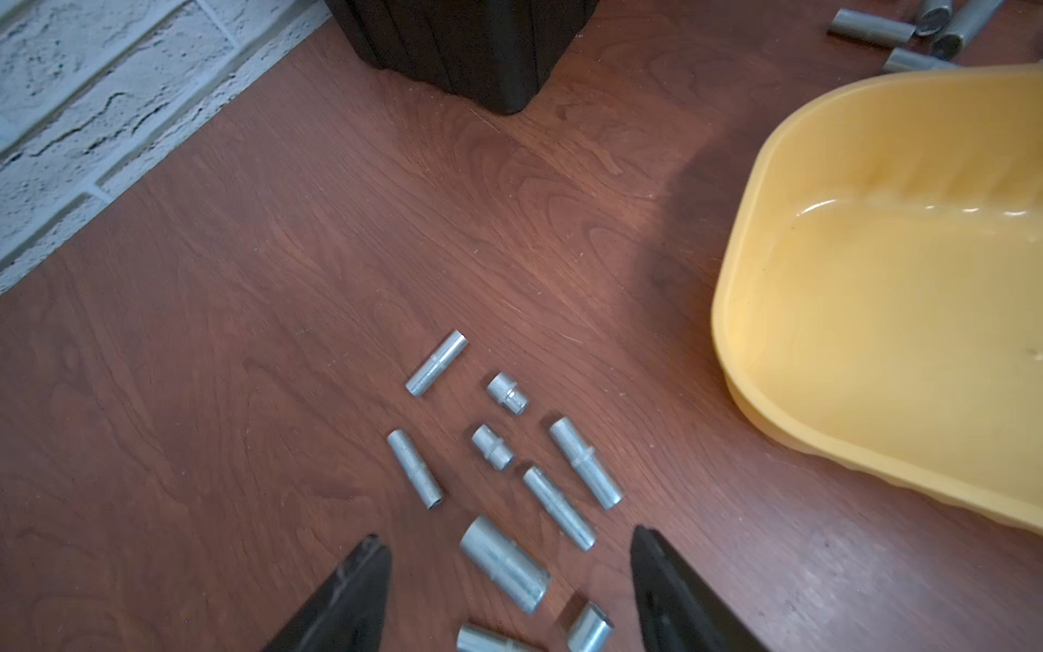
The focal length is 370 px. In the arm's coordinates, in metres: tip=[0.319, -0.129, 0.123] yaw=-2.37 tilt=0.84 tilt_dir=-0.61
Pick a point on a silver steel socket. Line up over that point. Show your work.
Silver steel socket: pixel (545, 490)
Going straight down, the gripper lands at: (556, 507)
Error right in the image ~ -0.006 m
Error up in the image ~ 0.008 m
Image right, in the arm's axes = (cos(yaw), sin(yaw)) = (cos(-2.37), sin(-2.37)) = (-0.717, -0.697)
Image up, in the arm's axes = (-sin(yaw), cos(yaw)) = (0.697, -0.717)
Move = error right * image right + error up * image up = -0.006 * (-0.717, -0.697) + 0.008 * (0.697, -0.717) = (0.010, -0.002) m
New position = tip + move = (0.319, -0.129) + (0.010, -0.002) = (0.329, -0.131) m
Distance to move = sqrt(0.010**2 + (-0.002)**2) = 0.010 m
Lined up before the move (within 0.02 m)? 0.010 < 0.02, so yes
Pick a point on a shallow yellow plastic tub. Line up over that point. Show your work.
Shallow yellow plastic tub: pixel (878, 302)
Going straight down, the gripper lands at: (556, 507)
Error right in the image ~ 0.178 m
Error up in the image ~ 0.098 m
Image right, in the arm's axes = (cos(yaw), sin(yaw)) = (cos(-2.37), sin(-2.37)) = (-0.717, -0.697)
Image up, in the arm's axes = (-sin(yaw), cos(yaw)) = (0.697, -0.717)
Move = error right * image right + error up * image up = 0.178 * (-0.717, -0.697) + 0.098 * (0.697, -0.717) = (-0.059, -0.194) m
New position = tip + move = (0.319, -0.129) + (-0.059, -0.194) = (0.260, -0.323) m
Distance to move = sqrt((-0.059)**2 + (-0.194)**2) = 0.203 m
Lined up before the move (within 0.02 m)? 0.203 >= 0.02, so no
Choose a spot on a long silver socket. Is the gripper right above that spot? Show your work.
Long silver socket: pixel (519, 576)
Going straight down, the gripper lands at: (556, 507)
Error right in the image ~ -0.019 m
Error up in the image ~ -0.029 m
Image right, in the arm's axes = (cos(yaw), sin(yaw)) = (cos(-2.37), sin(-2.37)) = (-0.717, -0.697)
Image up, in the arm's axes = (-sin(yaw), cos(yaw)) = (0.697, -0.717)
Move = error right * image right + error up * image up = -0.019 * (-0.717, -0.697) + (-0.029) * (0.697, -0.717) = (-0.007, 0.034) m
New position = tip + move = (0.319, -0.129) + (-0.007, 0.034) = (0.312, -0.095) m
Distance to move = sqrt((-0.007)**2 + 0.034**2) = 0.035 m
Lined up (within 0.02 m)? 0.035 >= 0.02, so no
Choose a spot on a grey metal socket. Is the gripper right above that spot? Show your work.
Grey metal socket: pixel (451, 347)
Going straight down, the gripper lands at: (556, 507)
Error right in the image ~ -0.063 m
Error up in the image ~ 0.086 m
Image right, in the arm's axes = (cos(yaw), sin(yaw)) = (cos(-2.37), sin(-2.37)) = (-0.717, -0.697)
Image up, in the arm's axes = (-sin(yaw), cos(yaw)) = (0.697, -0.717)
Move = error right * image right + error up * image up = -0.063 * (-0.717, -0.697) + 0.086 * (0.697, -0.717) = (0.105, -0.018) m
New position = tip + move = (0.319, -0.129) + (0.105, -0.018) = (0.424, -0.147) m
Distance to move = sqrt(0.105**2 + (-0.018)**2) = 0.107 m
Lined up (within 0.02 m)? 0.107 >= 0.02, so no
